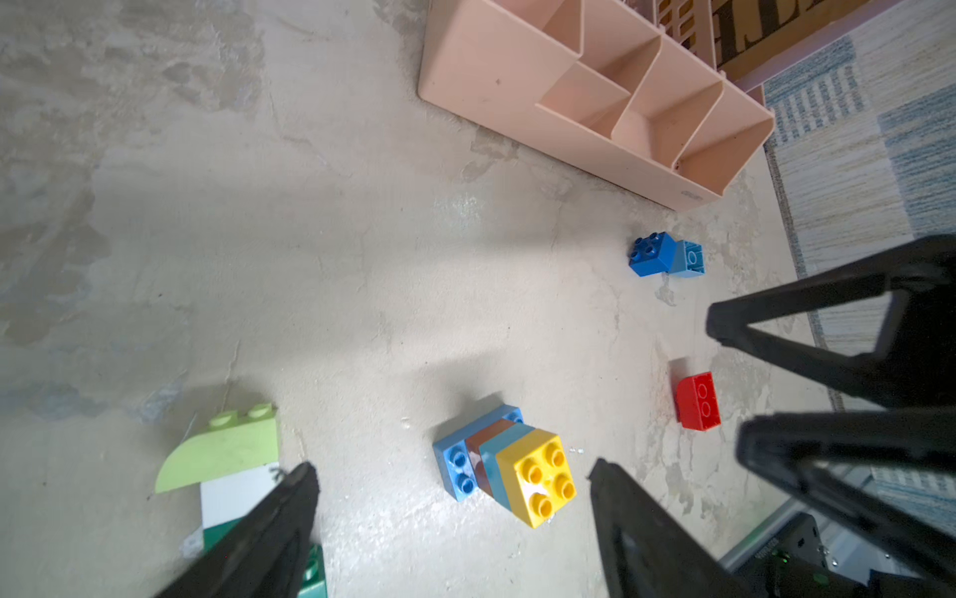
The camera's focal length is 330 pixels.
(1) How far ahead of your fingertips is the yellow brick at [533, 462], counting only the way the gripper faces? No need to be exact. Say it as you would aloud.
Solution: five centimetres
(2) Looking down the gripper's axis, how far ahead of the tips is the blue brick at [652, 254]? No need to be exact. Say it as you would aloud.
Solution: twenty-four centimetres
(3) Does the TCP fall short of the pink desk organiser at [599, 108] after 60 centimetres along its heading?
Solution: no
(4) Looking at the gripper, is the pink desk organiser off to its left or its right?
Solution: right
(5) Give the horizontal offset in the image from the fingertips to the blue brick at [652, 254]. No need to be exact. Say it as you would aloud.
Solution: right: eighteen centimetres
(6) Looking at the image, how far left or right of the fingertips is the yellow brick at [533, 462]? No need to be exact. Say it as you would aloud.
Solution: right: four centimetres
